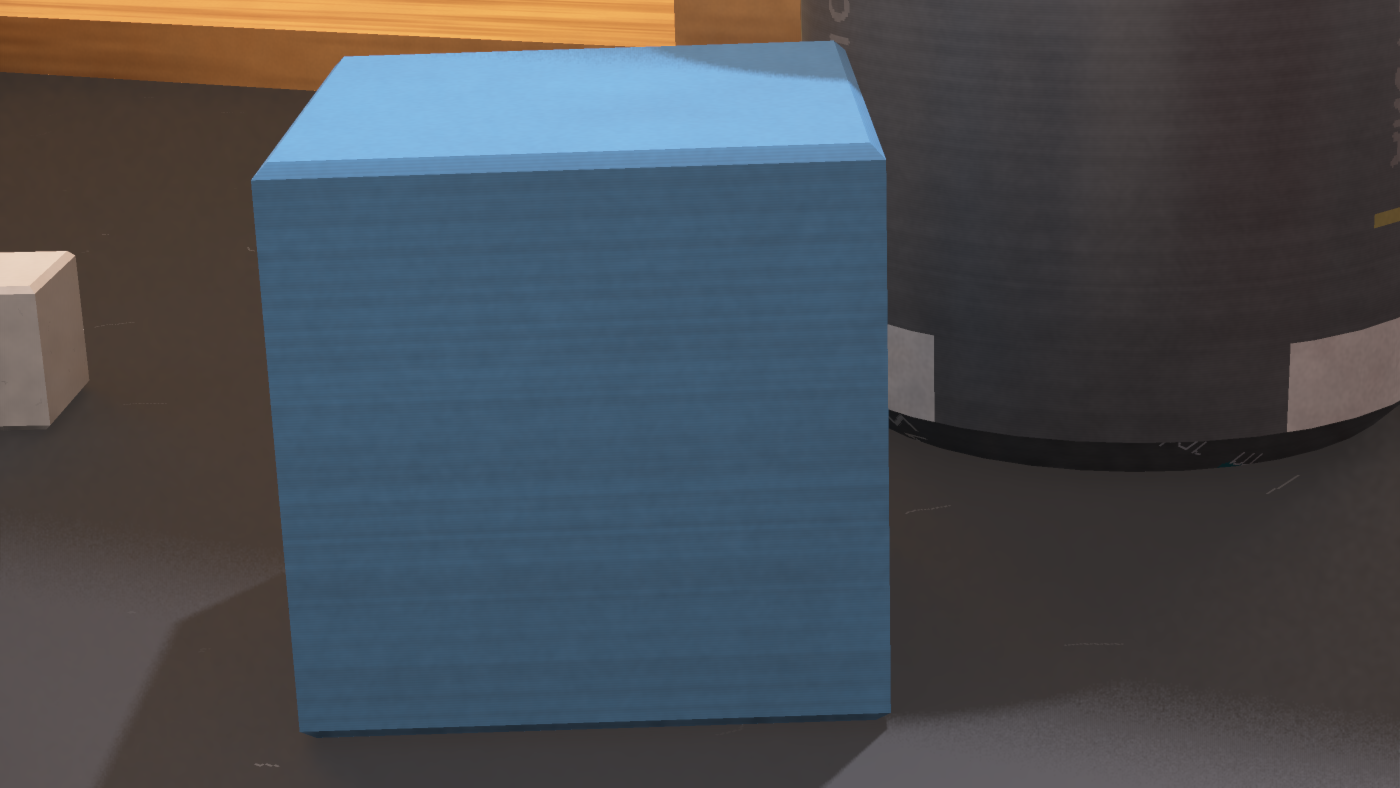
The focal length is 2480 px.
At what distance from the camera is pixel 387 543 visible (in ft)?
0.80

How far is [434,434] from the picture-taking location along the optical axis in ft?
0.79

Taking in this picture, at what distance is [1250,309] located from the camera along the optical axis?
1.008 ft

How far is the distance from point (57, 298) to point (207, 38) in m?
0.26

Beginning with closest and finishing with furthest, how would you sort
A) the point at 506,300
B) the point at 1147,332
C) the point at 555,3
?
the point at 506,300 → the point at 1147,332 → the point at 555,3

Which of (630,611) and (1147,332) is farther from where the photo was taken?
(1147,332)

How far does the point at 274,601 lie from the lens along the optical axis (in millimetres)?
286

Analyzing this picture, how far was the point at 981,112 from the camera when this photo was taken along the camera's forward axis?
1.002ft

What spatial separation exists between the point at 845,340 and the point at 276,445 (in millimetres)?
56

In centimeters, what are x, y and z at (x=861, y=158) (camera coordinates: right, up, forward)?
(1.5, 2.2, 23.2)

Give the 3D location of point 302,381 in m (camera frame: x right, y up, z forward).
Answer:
(-0.038, 0.001, 0.238)

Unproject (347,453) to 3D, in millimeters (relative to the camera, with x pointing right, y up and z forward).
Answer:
(-34, -6, 241)

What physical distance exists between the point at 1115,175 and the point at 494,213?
0.10 m

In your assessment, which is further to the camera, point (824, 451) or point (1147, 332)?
point (1147, 332)

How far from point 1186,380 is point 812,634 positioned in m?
0.08

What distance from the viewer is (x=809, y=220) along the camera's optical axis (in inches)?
9.21

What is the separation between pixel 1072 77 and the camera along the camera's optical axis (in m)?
0.30

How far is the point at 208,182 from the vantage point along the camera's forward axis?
1.640 feet

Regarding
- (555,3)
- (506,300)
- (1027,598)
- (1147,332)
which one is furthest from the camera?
(555,3)

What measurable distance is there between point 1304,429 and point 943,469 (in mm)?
46

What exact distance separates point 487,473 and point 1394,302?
136 millimetres

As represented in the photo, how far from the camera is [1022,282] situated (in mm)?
309
